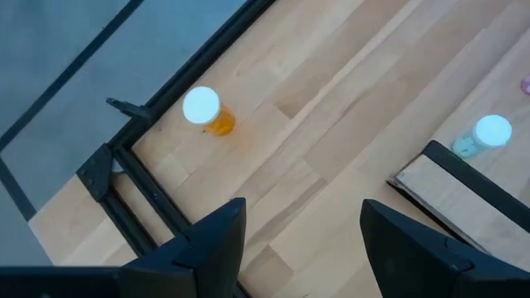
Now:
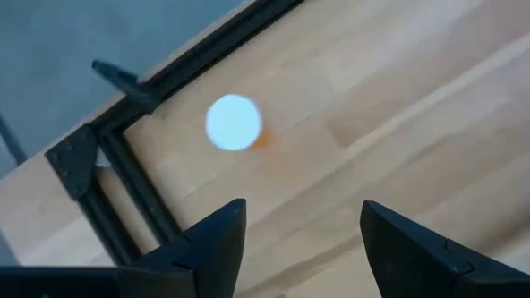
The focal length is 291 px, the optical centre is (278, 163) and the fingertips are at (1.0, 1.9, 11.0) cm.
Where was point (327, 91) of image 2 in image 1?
[271, 83]
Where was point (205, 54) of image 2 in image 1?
[182, 78]
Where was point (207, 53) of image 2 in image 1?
[183, 77]
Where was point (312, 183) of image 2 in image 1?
[274, 149]
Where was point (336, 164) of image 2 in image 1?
[288, 131]
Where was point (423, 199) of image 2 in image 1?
[359, 139]
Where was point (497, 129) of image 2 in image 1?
[399, 76]
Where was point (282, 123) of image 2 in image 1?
[244, 112]
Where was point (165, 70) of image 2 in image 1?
[155, 95]
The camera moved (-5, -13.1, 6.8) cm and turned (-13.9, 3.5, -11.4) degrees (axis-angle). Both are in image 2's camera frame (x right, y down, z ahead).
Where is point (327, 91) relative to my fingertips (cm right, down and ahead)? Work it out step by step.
Match in image 1: (271, 83)
Lens distortion: small
Corrected for the turn = (271, 83) rotated by (13.9, -3.5, 11.4) degrees = (277, -2)
Shift in y = -2 - 91 = -93 px
Pixels from centre = -2 - 163 = -165 px
Depth = (focal length * move down - pixels from centre * move ahead) / shift = (291 * (-13.1) - (-165) * 6.8) / (-93) = (-3812.1 - (-1122)) / (-93) = -2690.1 / (-93) = 28.9 cm
Right of the camera = (x - centre x) * depth / focal length = (327 - 278) * 28.9 / 291 = 4.9 cm
Down from the camera = (y - centre y) * depth / focal length = (91 - 163) * 28.9 / 291 = -7.2 cm
Offset = (right, down, depth) - fingertips = (4.9, -7.2, 28.9) - (1.0, 1.9, 11.0) = (3.9, -9.1, 17.9) cm
Is that point where the fingertips would close? no
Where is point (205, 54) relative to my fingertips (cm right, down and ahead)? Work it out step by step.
Match in image 1: (182, 78)
Lens distortion: small
Corrected for the turn = (182, 78) rotated by (13.9, -3.5, 11.4) degrees = (178, -32)
Shift in y = -32 - 54 = -86 px
Pixels from centre = -32 - 163 = -195 px
Depth = (focal length * move down - pixels from centre * move ahead) / shift = (291 * (-13.1) - (-195) * 6.8) / (-86) = (-3812.1 - (-1326)) / (-86) = -2486.1 / (-86) = 28.9 cm
Right of the camera = (x - centre x) * depth / focal length = (205 - 278) * 28.9 / 291 = -7.2 cm
Down from the camera = (y - centre y) * depth / focal length = (54 - 163) * 28.9 / 291 = -10.8 cm
Offset = (right, down, depth) - fingertips = (-7.2, -10.8, 28.9) - (1.0, 1.9, 11.0) = (-8.2, -12.7, 17.9) cm
Is that point where the fingertips would close? no
